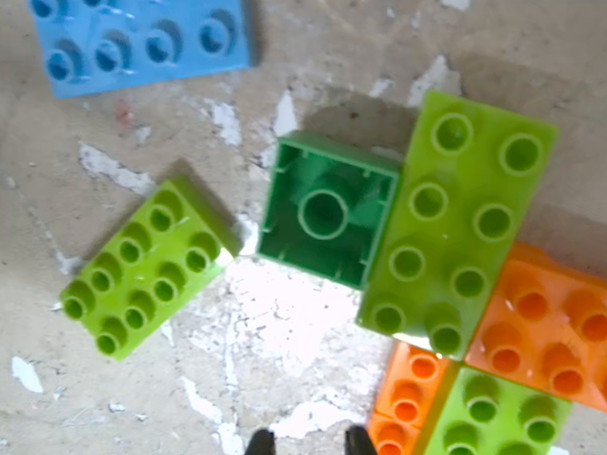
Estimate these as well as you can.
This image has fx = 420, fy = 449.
> Ranking the objects by how close they appear to the image's bottom edge, closest first, does the lime green brick seen at column 174, row 245 rank above the blue brick seen at column 141, row 19?
Options: no | yes
yes
> I want a half-size crop that includes the lime green brick seen at column 174, row 245. Which half do I discard, right or left?
Options: left | right
right
> If the photo is trimmed a little at a time from the top, which of the lime green brick seen at column 174, row 245 or the blue brick seen at column 141, row 19 gets cut off first?
Options: the blue brick | the lime green brick
the blue brick
> To slide the lime green brick seen at column 174, row 245 toward the centre of the photo, which side of it should you push on, left or right?
Options: left | right
left
